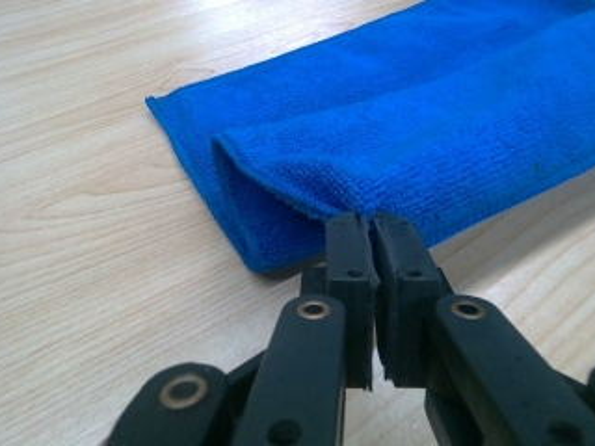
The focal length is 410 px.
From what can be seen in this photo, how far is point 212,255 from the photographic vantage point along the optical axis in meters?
0.163

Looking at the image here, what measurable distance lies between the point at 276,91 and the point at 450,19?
5.12 inches

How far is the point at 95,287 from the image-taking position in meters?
0.156

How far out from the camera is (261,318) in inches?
5.82

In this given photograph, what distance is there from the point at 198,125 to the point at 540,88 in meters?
0.158

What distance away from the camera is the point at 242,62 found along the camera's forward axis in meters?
0.237

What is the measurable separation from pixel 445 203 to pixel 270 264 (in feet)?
0.220

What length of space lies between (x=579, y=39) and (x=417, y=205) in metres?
0.154

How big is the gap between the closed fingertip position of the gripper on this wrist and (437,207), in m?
0.035

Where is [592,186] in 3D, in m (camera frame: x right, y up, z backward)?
(0.140, 0.017, -0.182)

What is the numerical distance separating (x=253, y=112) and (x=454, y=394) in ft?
0.552

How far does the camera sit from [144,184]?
0.184m

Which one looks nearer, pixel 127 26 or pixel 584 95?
pixel 584 95

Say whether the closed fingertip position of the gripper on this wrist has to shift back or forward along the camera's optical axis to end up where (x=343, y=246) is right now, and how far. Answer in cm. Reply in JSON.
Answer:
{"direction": "back", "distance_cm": 2.4}

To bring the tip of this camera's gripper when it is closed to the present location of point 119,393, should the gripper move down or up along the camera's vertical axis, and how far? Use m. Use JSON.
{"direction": "down", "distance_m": 0.048}

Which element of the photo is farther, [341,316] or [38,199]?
[38,199]

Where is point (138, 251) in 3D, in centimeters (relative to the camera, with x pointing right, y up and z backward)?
(-6.3, -1.1, -16.5)

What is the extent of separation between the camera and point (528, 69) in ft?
0.590

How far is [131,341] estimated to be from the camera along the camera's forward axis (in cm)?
14.4

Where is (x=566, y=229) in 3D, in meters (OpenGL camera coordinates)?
(0.118, -0.003, -0.168)

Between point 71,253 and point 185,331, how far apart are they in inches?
2.32

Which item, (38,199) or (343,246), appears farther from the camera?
(38,199)

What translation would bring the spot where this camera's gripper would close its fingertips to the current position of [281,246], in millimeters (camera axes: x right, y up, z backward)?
(-23, -1, -42)

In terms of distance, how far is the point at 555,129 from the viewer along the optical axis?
0.160m

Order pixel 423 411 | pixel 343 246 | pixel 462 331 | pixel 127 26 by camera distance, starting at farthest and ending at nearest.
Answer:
1. pixel 127 26
2. pixel 423 411
3. pixel 343 246
4. pixel 462 331

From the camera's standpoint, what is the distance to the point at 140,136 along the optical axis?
20.2 cm

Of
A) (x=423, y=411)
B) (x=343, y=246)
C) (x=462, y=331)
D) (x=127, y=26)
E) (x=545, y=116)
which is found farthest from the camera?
(x=127, y=26)
